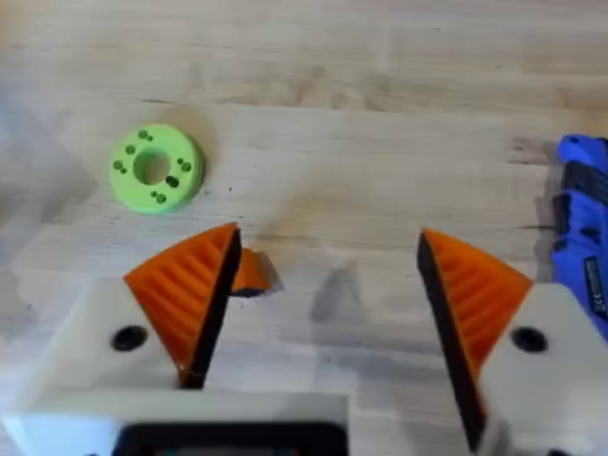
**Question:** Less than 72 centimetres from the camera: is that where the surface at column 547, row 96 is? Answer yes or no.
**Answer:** yes

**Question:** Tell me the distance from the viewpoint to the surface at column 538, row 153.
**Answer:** Roughly 43 centimetres.

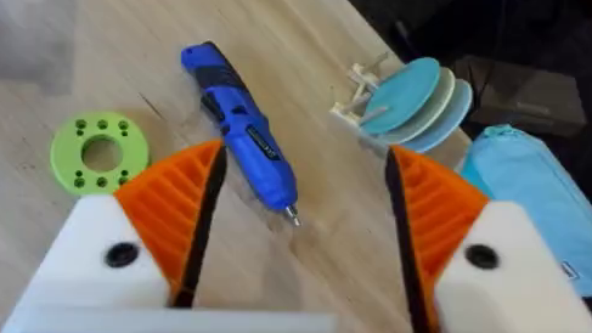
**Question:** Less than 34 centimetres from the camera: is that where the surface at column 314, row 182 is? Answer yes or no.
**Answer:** no

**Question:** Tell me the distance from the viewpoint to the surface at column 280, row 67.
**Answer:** Roughly 56 centimetres.

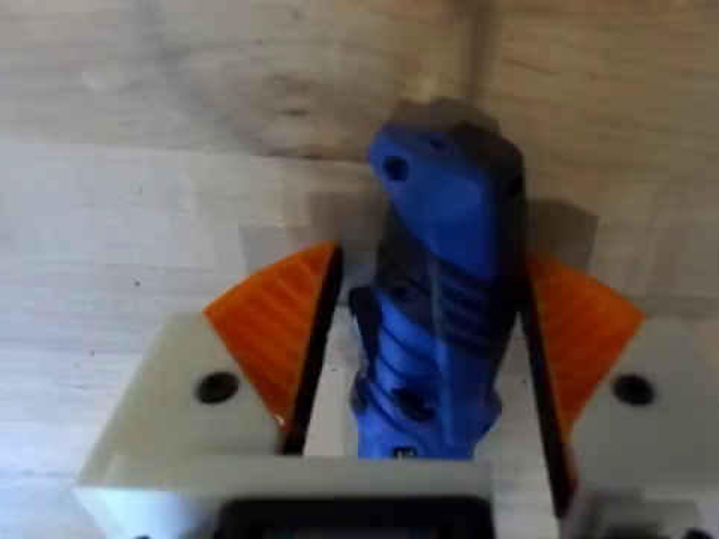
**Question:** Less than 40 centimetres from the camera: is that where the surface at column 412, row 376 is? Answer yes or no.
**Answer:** yes

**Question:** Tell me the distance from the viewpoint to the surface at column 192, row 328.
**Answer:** Roughly 16 centimetres.

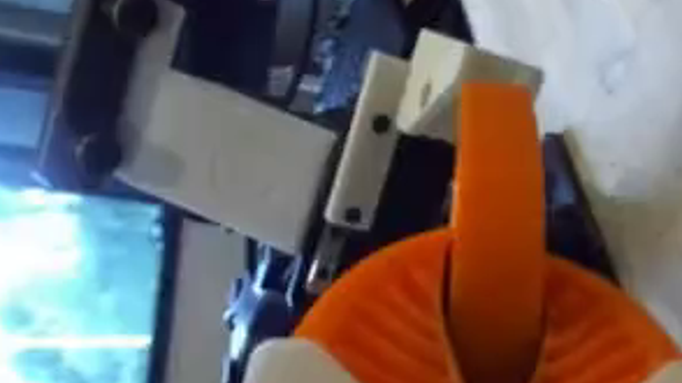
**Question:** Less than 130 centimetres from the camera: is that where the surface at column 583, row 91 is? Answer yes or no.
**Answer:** yes

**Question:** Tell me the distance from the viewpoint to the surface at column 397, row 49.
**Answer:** Roughly 108 centimetres.

